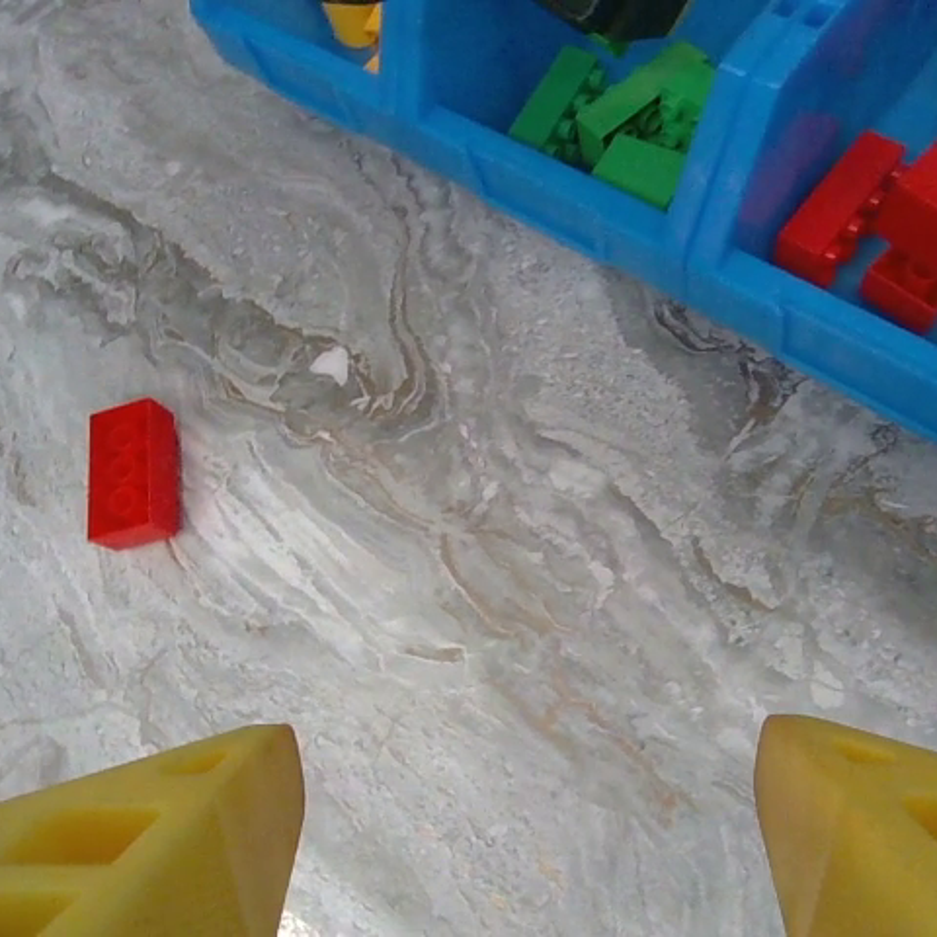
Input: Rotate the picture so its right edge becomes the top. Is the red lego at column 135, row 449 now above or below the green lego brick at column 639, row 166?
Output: below
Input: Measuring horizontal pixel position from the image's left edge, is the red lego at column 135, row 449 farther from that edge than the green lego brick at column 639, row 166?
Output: no
